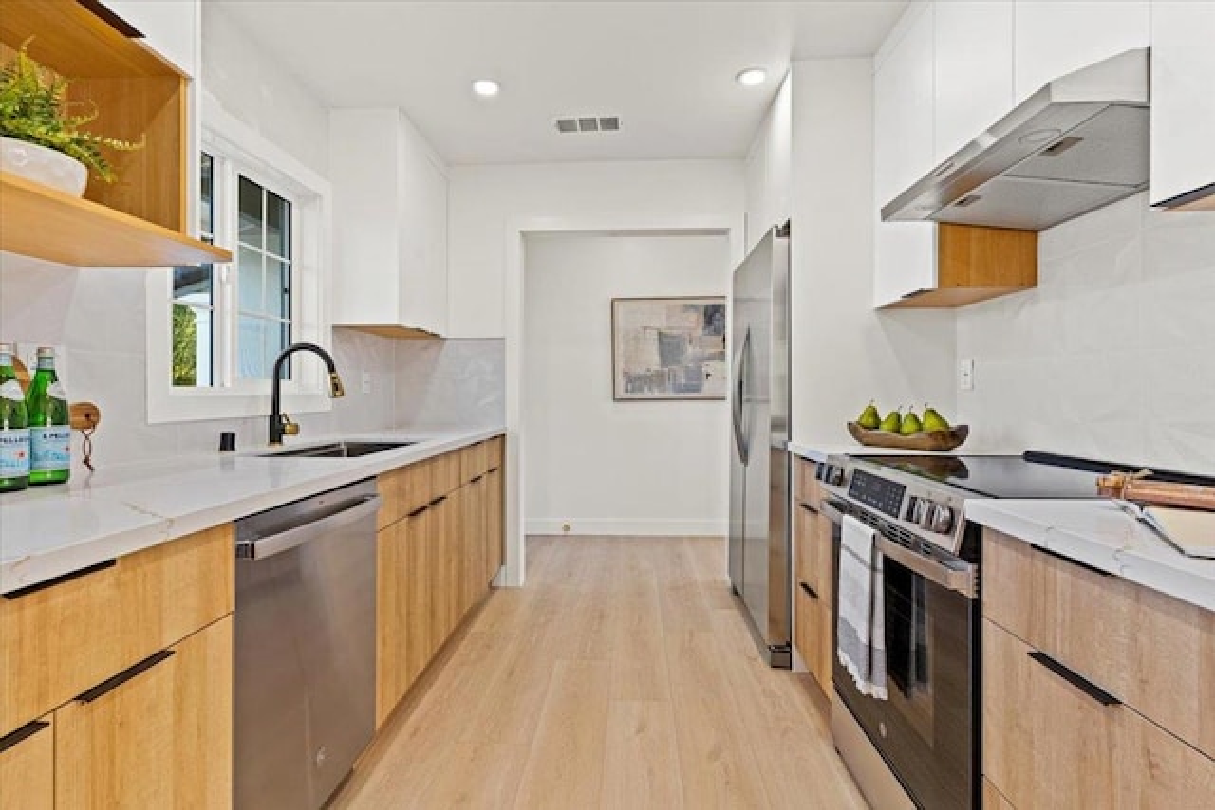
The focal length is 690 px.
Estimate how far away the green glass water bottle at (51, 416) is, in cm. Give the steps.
Endpoints: (45, 346), (51, 484)
Real size ≈ 30.8 cm
Size in pixels = √((51 − 45)² + (484 − 346)²) = 138 px
Distance from the camera = focal length × real size / size in pixels = 690 × 30.8 / 138 = 154.0 cm
